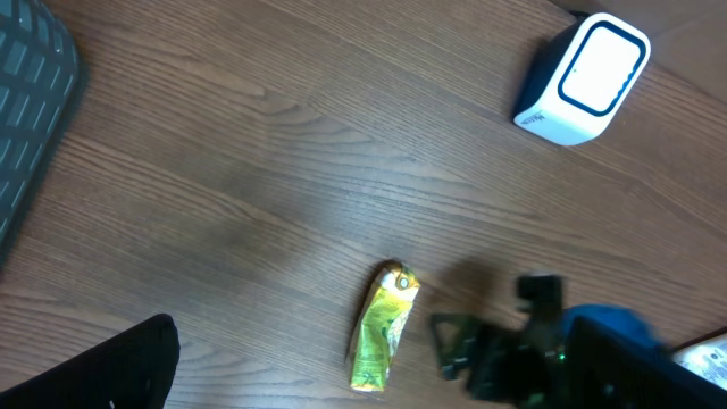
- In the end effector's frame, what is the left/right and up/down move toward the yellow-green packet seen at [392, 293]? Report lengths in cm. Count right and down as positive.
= (+3, +19)
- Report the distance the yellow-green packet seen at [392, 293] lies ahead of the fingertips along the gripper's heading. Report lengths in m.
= 0.25
